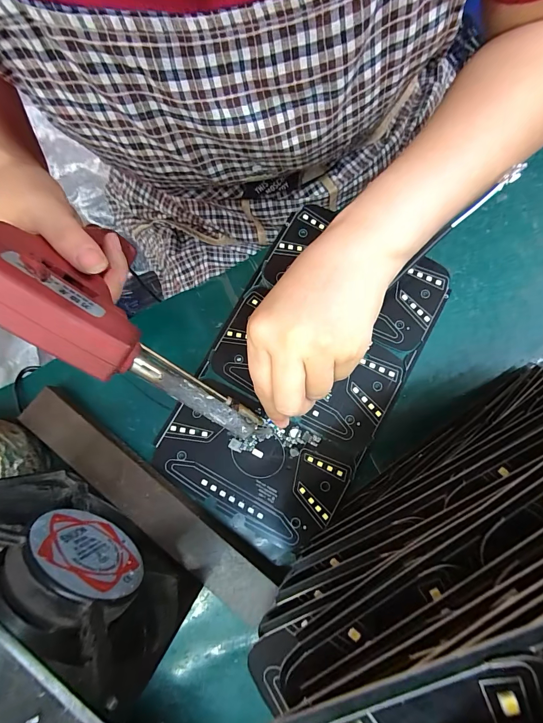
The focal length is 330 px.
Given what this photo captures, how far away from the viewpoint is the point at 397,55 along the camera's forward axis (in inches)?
7.26

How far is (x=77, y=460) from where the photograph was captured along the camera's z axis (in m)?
0.226

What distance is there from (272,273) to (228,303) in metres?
0.041

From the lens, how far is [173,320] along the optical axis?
0.256m

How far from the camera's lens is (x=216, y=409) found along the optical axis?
20.0cm

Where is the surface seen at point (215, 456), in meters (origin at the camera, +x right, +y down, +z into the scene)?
(-0.039, 0.069, 0.233)

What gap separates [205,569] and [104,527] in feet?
0.221

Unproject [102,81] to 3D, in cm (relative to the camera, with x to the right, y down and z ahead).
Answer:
(-8.6, -14.3, 18.4)

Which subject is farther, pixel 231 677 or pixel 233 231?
pixel 233 231

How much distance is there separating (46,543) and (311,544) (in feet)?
0.488

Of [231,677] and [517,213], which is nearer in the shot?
[231,677]

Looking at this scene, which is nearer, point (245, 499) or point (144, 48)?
point (144, 48)

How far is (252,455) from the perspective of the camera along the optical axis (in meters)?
0.232

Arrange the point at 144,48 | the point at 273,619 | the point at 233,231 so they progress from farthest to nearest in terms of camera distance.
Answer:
the point at 233,231 > the point at 144,48 > the point at 273,619

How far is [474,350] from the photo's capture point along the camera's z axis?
239mm

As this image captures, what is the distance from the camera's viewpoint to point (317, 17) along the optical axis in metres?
0.164

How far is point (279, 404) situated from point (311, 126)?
0.548 ft

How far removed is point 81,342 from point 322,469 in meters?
0.164

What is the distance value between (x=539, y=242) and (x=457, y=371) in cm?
12.2

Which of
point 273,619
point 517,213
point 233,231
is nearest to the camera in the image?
point 273,619

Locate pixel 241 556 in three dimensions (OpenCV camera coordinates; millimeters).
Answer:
(-19, 127, 208)

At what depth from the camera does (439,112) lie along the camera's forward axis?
21.6 cm

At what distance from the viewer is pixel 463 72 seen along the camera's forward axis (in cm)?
21.7
